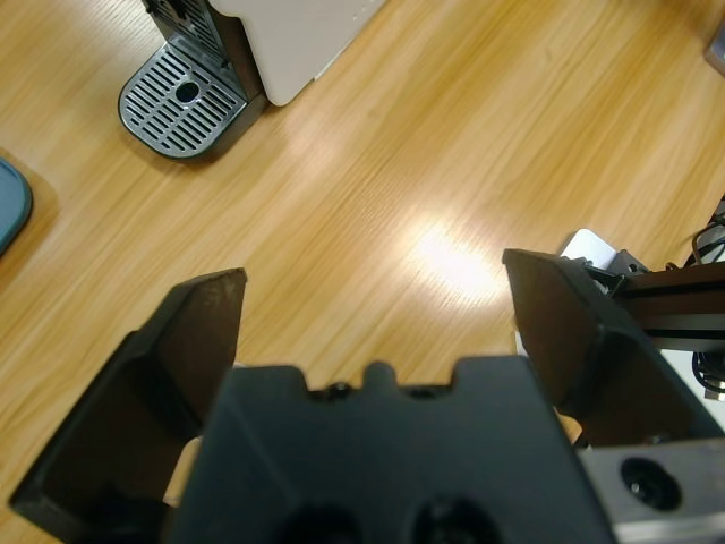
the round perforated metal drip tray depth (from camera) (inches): 10.4
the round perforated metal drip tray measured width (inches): 3.3
